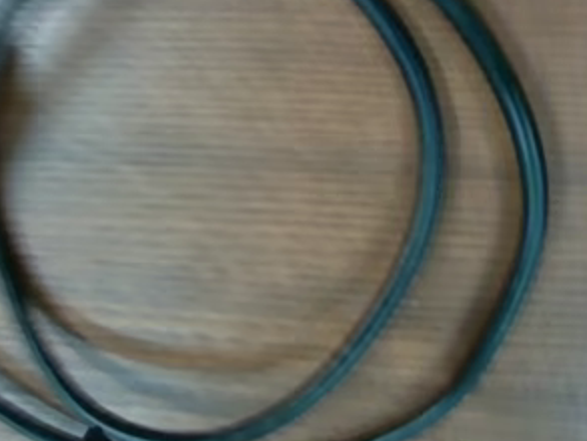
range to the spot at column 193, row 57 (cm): 14.3
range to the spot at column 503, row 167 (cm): 14.2
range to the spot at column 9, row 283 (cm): 16.7
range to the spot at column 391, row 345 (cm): 16.0
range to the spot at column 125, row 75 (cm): 14.6
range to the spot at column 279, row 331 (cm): 16.2
